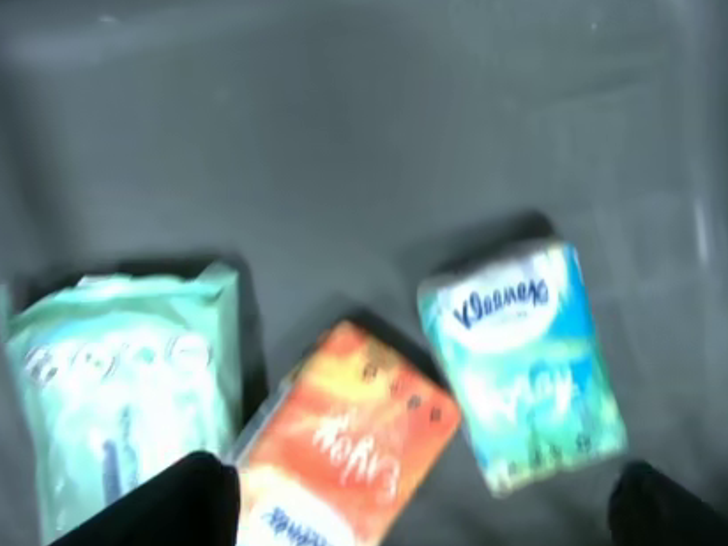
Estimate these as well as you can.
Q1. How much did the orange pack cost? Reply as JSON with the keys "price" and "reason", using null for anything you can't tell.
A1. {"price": null, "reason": "I can't tell what the orange pack cost from the photo."}

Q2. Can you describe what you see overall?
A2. Three small packs lie towards the lower part of a dark grey surface: a pale green one on the left, an orange one in the middle and a blue-green one on the right. The upper part of the surface is mostly empty. Dark gripper tips show at the bottom of the view, and the picture is a little blurry.

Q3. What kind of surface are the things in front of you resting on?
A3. They are resting on a smooth, dark grey surface that looks like the bottom of a bin or tray.

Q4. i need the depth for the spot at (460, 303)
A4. Approx. 0.177 m

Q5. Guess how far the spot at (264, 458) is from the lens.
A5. Approx. 0.180 m

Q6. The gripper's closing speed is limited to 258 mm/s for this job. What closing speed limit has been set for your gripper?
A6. My gripper's closing speed is limited to 258 mm/s.

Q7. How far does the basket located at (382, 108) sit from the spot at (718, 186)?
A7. Approx. 0.119 m

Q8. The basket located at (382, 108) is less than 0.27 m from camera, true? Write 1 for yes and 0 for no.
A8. 1

